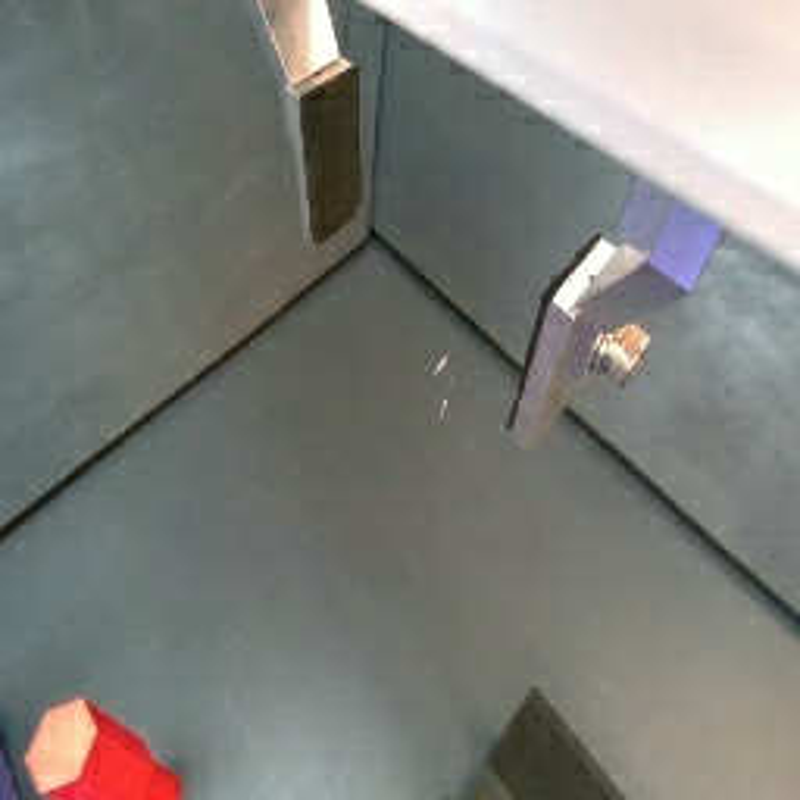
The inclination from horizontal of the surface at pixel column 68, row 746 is 1 deg.
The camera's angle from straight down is 38 deg.
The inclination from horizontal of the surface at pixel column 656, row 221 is 88 deg.
